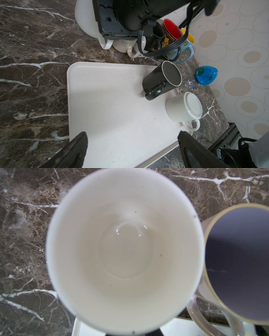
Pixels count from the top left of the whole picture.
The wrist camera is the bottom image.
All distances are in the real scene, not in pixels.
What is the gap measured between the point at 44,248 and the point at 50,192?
10.9cm

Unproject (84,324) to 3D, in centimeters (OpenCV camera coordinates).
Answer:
(-9.0, 12.4, 16.8)

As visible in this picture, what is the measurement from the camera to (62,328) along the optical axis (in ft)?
0.56

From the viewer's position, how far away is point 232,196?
203 mm

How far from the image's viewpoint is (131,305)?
71mm

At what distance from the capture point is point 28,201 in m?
0.19

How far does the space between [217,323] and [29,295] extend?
14.03 inches

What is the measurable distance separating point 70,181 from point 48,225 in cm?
9.7

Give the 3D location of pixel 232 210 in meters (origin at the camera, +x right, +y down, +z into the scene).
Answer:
(0.079, -0.030, 0.075)

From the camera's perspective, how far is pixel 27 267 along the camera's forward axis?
0.18m

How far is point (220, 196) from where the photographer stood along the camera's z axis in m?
0.20

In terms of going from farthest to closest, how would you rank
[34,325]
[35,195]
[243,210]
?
[35,195] > [34,325] > [243,210]

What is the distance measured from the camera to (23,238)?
0.603 ft

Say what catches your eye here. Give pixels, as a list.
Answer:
- white mug (125, 249)
- iridescent mug (238, 262)

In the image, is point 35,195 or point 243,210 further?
point 35,195

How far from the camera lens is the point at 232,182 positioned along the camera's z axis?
0.676 feet

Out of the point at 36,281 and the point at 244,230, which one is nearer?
the point at 244,230

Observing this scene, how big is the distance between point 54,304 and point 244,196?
0.44 meters
